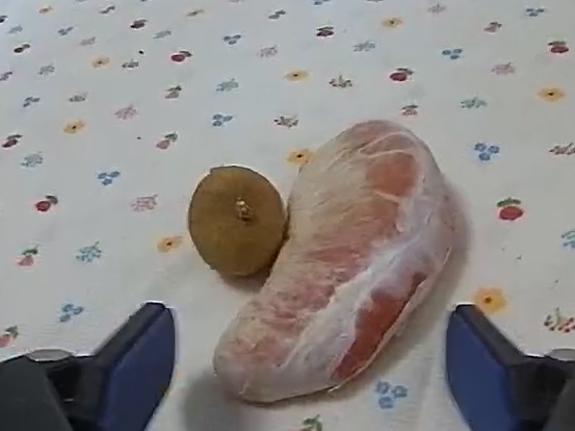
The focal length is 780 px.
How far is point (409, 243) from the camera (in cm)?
17.6
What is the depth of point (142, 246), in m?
0.22
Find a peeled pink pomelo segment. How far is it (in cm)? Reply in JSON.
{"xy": [369, 217], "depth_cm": 18.1}
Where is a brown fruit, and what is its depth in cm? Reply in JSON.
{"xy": [236, 211], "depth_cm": 19.1}
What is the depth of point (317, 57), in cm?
28.6
